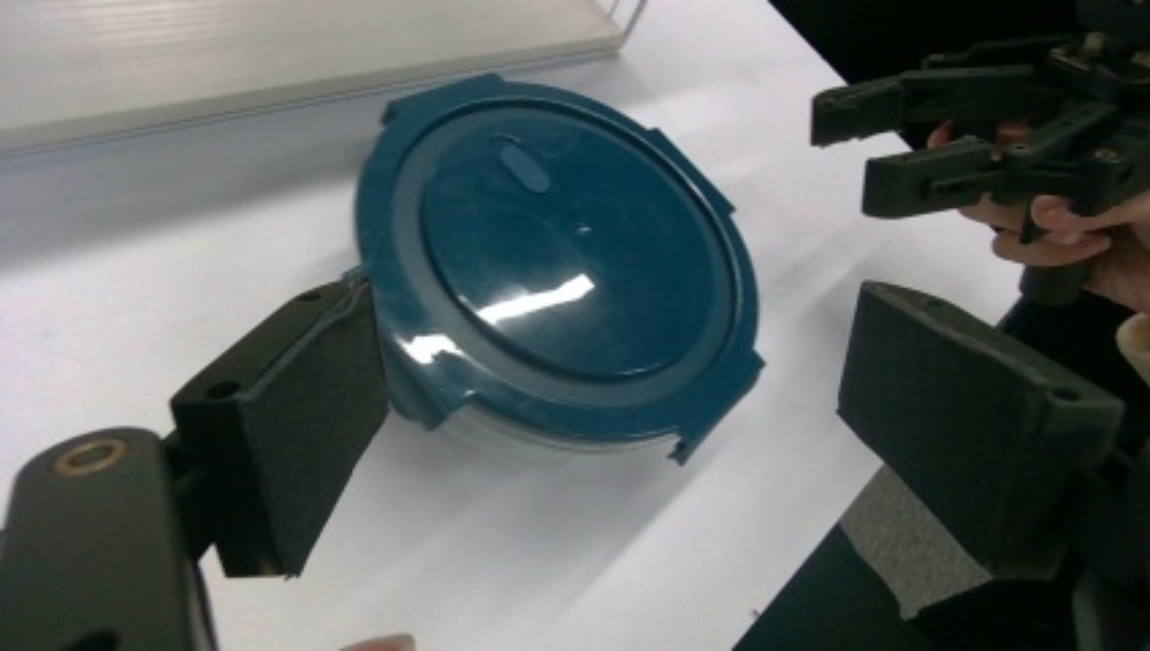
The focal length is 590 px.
the lid width: 5.5 inches
